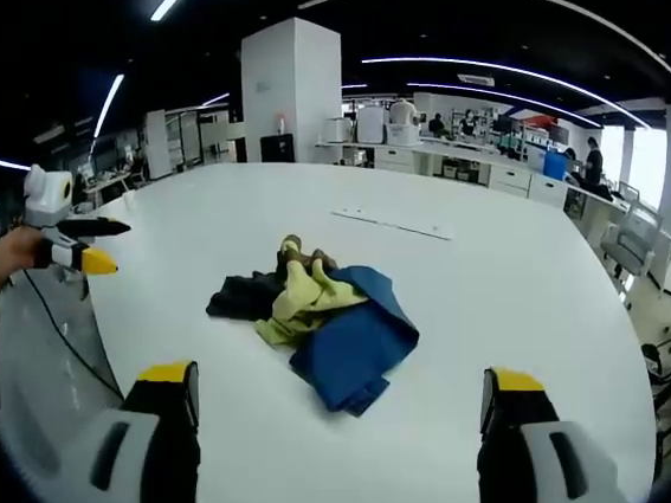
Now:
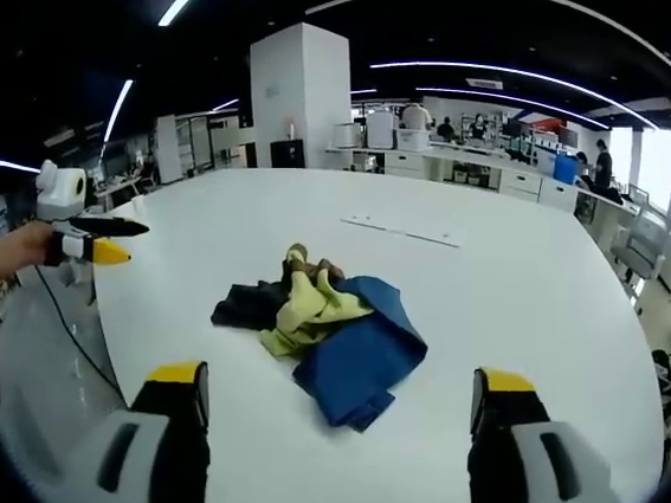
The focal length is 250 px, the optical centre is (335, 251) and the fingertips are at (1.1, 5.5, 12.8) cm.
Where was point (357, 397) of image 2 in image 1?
[354, 382]
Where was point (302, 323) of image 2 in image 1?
[298, 312]
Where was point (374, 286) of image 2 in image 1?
[367, 275]
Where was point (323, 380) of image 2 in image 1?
[320, 367]
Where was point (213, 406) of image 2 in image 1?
[203, 405]
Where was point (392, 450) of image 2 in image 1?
[388, 436]
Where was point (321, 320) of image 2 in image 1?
[316, 308]
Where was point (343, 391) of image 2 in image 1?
[340, 377]
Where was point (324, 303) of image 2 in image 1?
[320, 292]
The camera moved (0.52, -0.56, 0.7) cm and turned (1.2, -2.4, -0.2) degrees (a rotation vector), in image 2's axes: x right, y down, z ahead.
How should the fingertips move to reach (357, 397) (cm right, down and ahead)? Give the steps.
Same point in image 1: (354, 382)
Lens distortion: too large to triangulate
Depth by eye ≈ 19.5 cm
Right of the camera ≈ 2.0 cm
Down from the camera ≈ 12.9 cm
From the fingertips = (right, down, depth) - fingertips = (2.0, 12.9, 19.5) - (1.1, 5.5, 12.8) = (0.9, 7.4, 6.7) cm
Would closing now pinch that exact spot? no
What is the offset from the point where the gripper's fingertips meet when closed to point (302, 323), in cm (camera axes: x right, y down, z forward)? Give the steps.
Same point in image 1: (298, 312)
Lens distortion: small
Corrected for the turn = (298, 312) rotated by (-1.2, 2.4, 0.2) degrees = (308, 317)
Disparity in x = 308 - 302 = 6 px, too small to triangulate
Depth by eye ≈ 25.4 cm
Right of the camera ≈ -3.5 cm
Down from the camera ≈ 7.5 cm
From the fingertips = (right, down, depth) - fingertips = (-3.5, 7.5, 25.4) - (1.1, 5.5, 12.8) = (-4.6, 2.0, 12.6) cm
Would closing now pinch that exact spot? no
